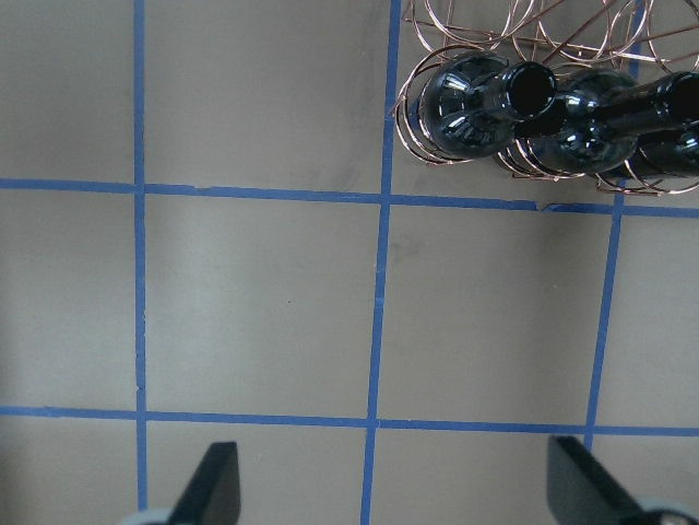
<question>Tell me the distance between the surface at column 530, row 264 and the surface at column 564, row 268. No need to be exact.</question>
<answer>about 4 centimeters</answer>
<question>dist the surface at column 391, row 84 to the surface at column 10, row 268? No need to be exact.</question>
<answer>about 42 centimeters</answer>
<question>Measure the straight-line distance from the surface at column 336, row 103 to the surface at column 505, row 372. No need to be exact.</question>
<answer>about 32 centimeters</answer>
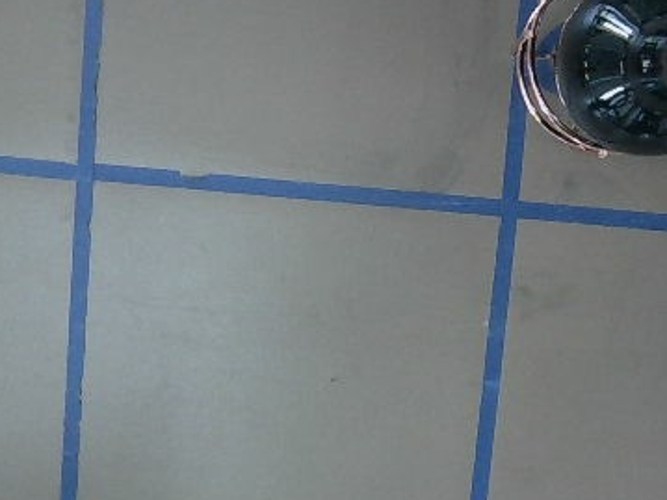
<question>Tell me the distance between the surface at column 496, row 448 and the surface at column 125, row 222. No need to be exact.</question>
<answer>about 25 centimeters</answer>
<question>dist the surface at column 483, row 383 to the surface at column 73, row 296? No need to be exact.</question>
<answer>about 24 centimeters</answer>
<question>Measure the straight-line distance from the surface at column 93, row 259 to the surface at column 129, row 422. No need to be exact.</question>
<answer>about 10 centimeters</answer>
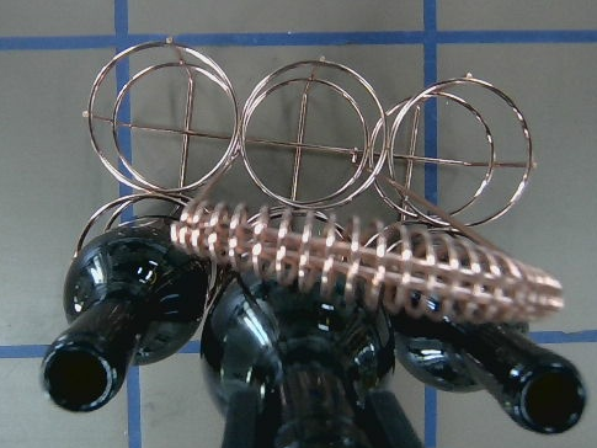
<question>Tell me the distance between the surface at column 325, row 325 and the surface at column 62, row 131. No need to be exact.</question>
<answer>about 32 centimeters</answer>
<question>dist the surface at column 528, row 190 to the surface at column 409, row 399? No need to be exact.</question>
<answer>about 19 centimeters</answer>
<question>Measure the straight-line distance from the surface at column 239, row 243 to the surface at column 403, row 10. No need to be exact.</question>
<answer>about 33 centimeters</answer>
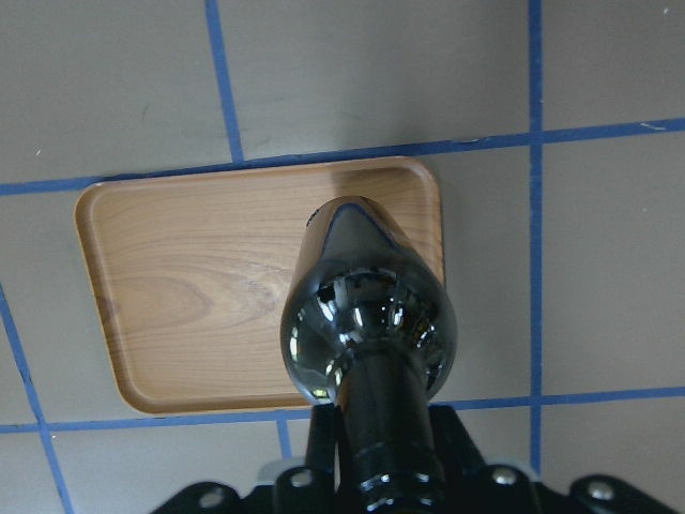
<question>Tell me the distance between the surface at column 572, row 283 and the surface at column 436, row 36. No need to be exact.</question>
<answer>about 23 centimeters</answer>
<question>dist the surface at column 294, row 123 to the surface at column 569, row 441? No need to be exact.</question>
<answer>about 39 centimeters</answer>
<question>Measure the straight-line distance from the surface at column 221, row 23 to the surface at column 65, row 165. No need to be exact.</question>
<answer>about 18 centimeters</answer>
